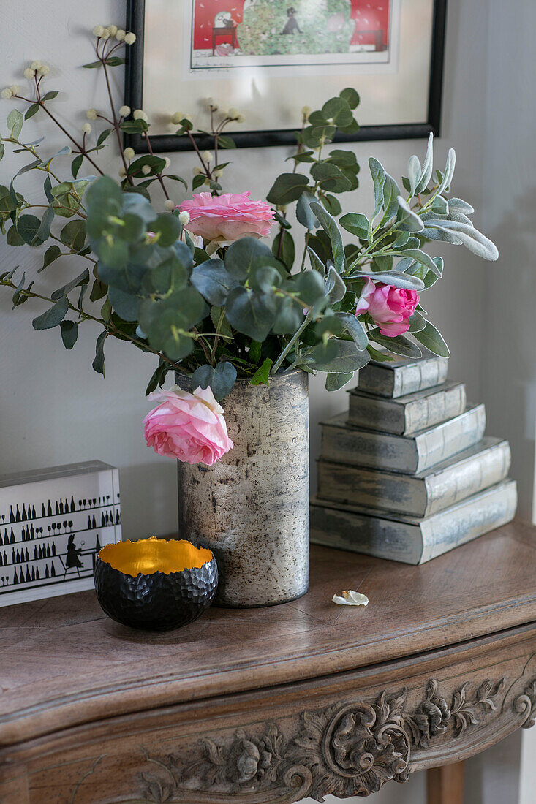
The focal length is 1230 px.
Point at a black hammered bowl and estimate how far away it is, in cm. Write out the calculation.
Position in the image: (154, 583)
Opposite edges: (95, 583), (217, 581)
Apparent size = √((217 - 95)² + (583 - 581)²) = 122 px
Physical size ≈ 10.6 cm
Depth = focal length · physical size / apparent size = 1230 · 10.6 / 122 = 106.9 cm
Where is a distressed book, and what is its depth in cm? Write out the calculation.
Position in the image: (412, 529)
Opposite edges: (311, 537), (513, 514)
Apparent size = √((513 - 311)² + (537 - 514)²) = 203 px
Physical size ≈ 20.8 cm
Depth = focal length · physical size / apparent size = 1230 · 20.8 / 203 = 126.0 cm
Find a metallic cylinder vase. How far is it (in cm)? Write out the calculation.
Position in the image: (255, 495)
Opposite edges: (246, 606), (271, 378)
Apparent size = √((271 - 246)² + (606 - 378)²) = 229 px
Physical size ≈ 20.7 cm
Depth = focal length · physical size / apparent size = 1230 · 20.7 / 229 = 111.2 cm
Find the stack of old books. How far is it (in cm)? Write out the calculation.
Position in the image: (409, 466)
Opposite edges: (360, 552), (457, 383)
Apparent size = √((457 - 360)² + (552 - 383)²) = 195 px
Physical size ≈ 19.8 cm
Depth = focal length · physical size / apparent size = 1230 · 19.8 / 195 = 124.9 cm
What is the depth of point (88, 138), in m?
1.21
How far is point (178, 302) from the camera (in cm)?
91.9
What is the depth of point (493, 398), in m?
1.47
